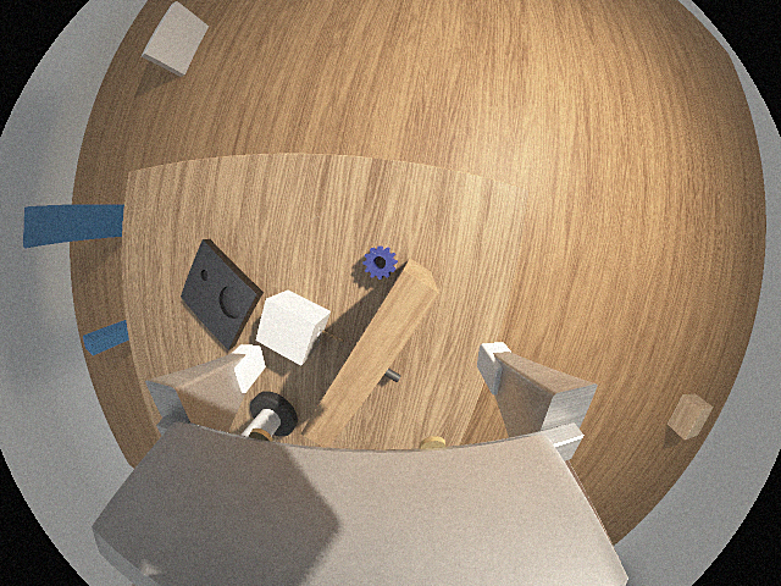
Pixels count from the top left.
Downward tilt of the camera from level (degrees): 77
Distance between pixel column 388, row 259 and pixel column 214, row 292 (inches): 11.2
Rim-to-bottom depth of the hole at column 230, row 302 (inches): 0.4
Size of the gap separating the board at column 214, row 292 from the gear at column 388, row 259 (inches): 6.5
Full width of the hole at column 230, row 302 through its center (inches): 2.0
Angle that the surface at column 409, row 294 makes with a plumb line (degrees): 90
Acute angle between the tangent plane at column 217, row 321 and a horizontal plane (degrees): 0
